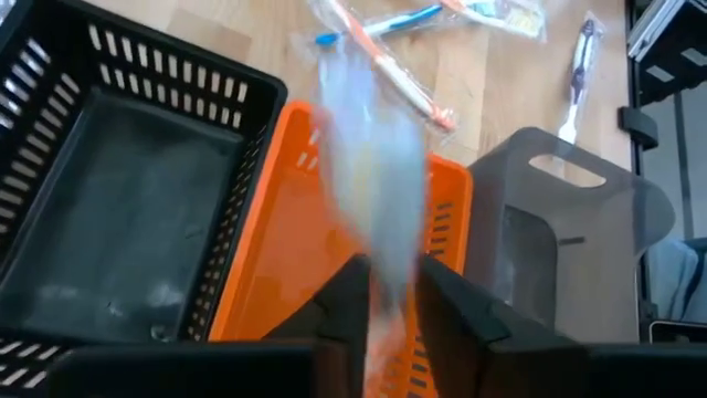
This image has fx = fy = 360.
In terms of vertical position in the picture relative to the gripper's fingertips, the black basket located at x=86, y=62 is further up.
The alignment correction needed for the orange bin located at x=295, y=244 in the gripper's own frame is 5 cm to the left and 4 cm down.
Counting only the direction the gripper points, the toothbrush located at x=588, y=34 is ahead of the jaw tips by 31 cm.
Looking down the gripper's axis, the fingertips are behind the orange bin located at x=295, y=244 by 10 cm.
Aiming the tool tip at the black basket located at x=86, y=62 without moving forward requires 14 cm to the left and 6 cm up.
